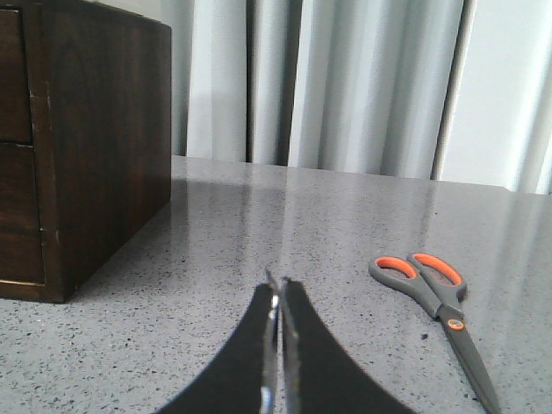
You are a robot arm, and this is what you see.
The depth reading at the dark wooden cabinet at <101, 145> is 338 millimetres.
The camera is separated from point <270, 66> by 706 millimetres.
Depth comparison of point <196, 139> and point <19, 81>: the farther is point <196, 139>.
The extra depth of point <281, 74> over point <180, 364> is 458 millimetres.
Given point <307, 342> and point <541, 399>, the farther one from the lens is point <541, 399>.
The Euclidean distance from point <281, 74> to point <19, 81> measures 510 millimetres.
